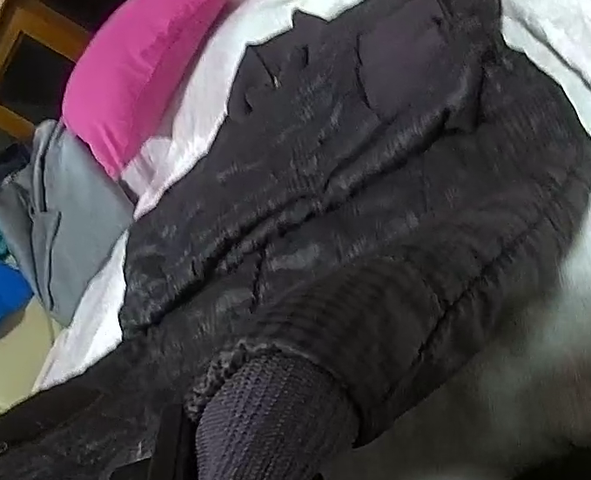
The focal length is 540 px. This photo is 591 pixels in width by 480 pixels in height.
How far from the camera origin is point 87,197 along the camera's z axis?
900 mm

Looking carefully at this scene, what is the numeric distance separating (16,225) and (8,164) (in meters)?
0.262

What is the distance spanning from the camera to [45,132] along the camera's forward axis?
1.004 m

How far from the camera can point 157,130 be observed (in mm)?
875

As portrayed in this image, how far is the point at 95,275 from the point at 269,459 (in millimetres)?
864

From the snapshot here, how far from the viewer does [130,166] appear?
2.971ft

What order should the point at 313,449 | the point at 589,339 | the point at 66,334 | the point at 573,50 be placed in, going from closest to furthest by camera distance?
1. the point at 313,449
2. the point at 589,339
3. the point at 573,50
4. the point at 66,334

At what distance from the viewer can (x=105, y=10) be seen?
1135 millimetres

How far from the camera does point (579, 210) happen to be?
0.243 metres

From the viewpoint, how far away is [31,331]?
35.58 inches

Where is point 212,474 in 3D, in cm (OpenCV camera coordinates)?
(-1.4, 4.1, 8.6)

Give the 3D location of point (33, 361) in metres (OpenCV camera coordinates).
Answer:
(-0.475, 0.222, 0.877)

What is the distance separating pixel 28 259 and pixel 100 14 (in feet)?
1.991

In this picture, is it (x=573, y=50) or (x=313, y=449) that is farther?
(x=573, y=50)

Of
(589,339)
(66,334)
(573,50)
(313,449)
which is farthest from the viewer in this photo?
(66,334)

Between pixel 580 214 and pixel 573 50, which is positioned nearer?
pixel 580 214

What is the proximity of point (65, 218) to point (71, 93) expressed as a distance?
231 mm

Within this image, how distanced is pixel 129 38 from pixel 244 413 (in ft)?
2.548

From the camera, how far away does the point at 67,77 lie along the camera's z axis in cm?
114.1

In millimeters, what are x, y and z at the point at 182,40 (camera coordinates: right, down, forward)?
(-157, -294, 735)

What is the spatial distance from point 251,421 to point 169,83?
739mm

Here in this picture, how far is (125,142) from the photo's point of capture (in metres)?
0.758

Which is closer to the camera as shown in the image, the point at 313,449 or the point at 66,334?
the point at 313,449
